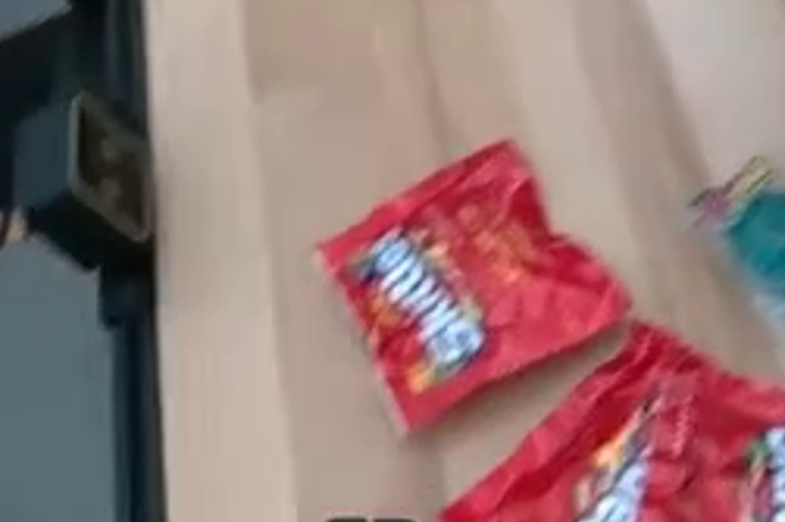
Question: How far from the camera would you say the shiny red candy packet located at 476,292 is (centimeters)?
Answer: 29.8 cm

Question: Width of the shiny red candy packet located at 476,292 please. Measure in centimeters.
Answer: 6.3 cm

